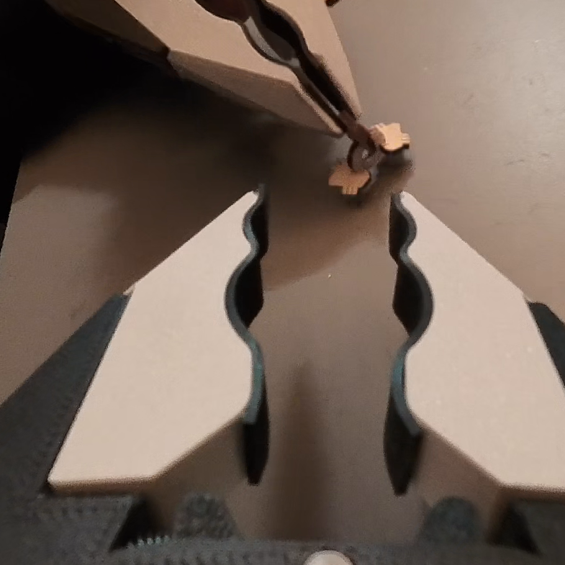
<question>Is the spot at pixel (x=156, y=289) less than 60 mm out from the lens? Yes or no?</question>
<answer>No.</answer>
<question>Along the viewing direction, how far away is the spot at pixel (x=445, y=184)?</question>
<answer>17.8 cm.</answer>
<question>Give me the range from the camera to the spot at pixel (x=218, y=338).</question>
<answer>It's roughly 8.7 cm from the lens.</answer>
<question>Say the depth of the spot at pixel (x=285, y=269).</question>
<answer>About 19.9 cm.</answer>
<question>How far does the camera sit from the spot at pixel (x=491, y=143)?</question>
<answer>Around 17.5 cm.</answer>
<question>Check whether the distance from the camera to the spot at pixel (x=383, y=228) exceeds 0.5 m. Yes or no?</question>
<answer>No.</answer>
